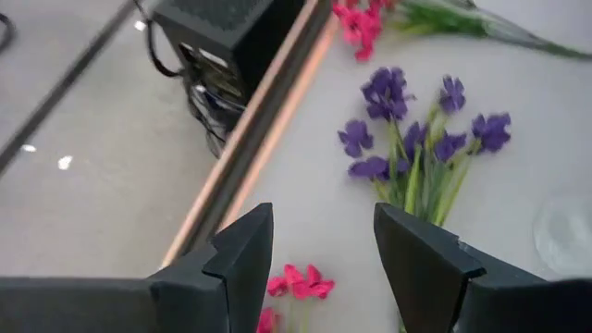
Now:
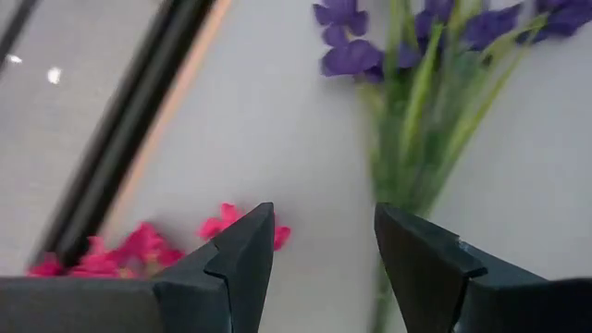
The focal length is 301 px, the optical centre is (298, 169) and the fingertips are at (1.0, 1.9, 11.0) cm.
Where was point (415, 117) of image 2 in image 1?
[412, 201]
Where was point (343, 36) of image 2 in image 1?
[360, 150]
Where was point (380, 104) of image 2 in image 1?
[387, 194]
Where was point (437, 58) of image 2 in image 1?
[421, 165]
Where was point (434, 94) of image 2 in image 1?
[421, 189]
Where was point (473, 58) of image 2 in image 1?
[442, 166]
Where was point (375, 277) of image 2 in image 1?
[392, 319]
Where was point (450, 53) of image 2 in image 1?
[427, 162]
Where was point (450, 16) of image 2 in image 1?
[425, 140]
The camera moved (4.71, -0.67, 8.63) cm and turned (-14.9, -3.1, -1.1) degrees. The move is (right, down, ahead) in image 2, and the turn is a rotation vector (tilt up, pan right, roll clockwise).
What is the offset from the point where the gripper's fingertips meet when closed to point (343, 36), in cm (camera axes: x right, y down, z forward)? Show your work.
Match in image 1: (360, 150)
Lens distortion: small
With the camera's turn undone = (360, 150) rotated by (14.9, 3.1, 1.1) degrees = (382, 69)
Shift in x = 382 − 343 = 39 px
Pixels from centre = 382 − 298 = 84 px
Depth = (focal length × move right − pixels from centre × move ahead) / shift = (301 × 4.71 − 84 × 8.63) / 39 = (1417.71 − 724.92) / 39 = 692.79 / 39 = 17.8 cm
Right of the camera = (x − centre x) × depth / focal length = (343 − 298) × 17.8 / 301 = 2.7 cm
Down from the camera = (y − centre y) × depth / focal length = (36 − 169) × 17.8 / 301 = -7.9 cm
From the fingertips = (right, down, depth) − fingertips = (2.7, -7.9, 17.8) − (1.0, 1.9, 11.0) = (1.7, -9.8, 6.8) cm
Between the fingers? no
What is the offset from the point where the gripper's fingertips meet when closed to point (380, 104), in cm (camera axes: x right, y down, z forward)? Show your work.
Match in image 1: (387, 194)
Lens distortion: small
With the camera's turn undone = (387, 194) rotated by (14.9, 3.1, 1.1) degrees = (407, 117)
Shift in x = 407 − 380 = 27 px
Pixels from centre = 407 − 298 = 109 px
Depth = (focal length × move right − pixels from centre × move ahead) / shift = (301 × 4.71 − 109 × 8.63) / 27 = (1417.71 − 940.67) / 27 = 477.04 / 27 = 17.7 cm
Right of the camera = (x − centre x) × depth / focal length = (380 − 298) × 17.7 / 301 = 4.8 cm
Down from the camera = (y − centre y) × depth / focal length = (104 − 169) × 17.7 / 301 = -3.8 cm
From the fingertips = (right, down, depth) − fingertips = (4.8, -3.8, 17.7) − (1.0, 1.9, 11.0) = (3.8, -5.7, 6.7) cm
Between the fingers? no
